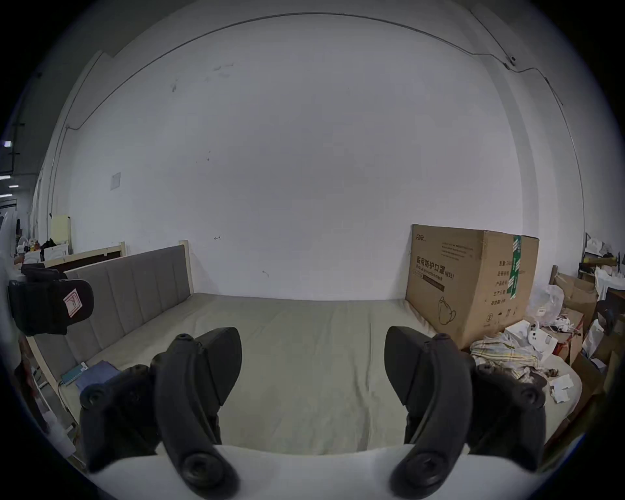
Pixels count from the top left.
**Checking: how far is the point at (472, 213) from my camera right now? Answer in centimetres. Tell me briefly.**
That's 98 cm.

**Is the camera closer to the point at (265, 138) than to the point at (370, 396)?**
no

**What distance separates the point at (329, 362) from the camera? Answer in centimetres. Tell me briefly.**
Around 58 cm.

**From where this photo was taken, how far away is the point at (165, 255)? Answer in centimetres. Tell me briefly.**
89 cm.

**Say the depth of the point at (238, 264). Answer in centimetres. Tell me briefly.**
Around 114 cm.

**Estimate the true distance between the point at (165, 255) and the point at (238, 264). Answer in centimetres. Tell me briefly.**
My estimate is 48 cm.

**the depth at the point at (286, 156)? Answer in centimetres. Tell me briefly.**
The camera is 102 cm from the point at (286, 156).

